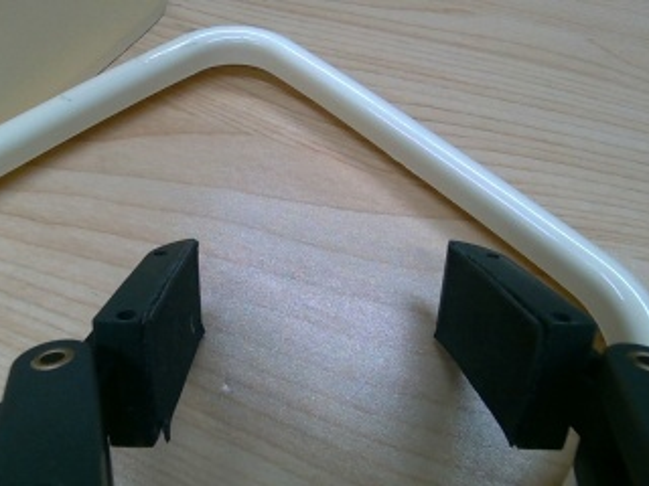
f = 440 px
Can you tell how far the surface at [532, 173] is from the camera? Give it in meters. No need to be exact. about 0.14 meters
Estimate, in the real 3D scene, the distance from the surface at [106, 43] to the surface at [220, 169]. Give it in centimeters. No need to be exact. about 7 centimeters
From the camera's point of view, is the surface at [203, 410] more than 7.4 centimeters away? yep
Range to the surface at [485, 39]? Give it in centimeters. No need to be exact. about 17 centimeters
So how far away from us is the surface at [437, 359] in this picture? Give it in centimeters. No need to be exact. about 11 centimeters
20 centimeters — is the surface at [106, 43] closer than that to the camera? yep
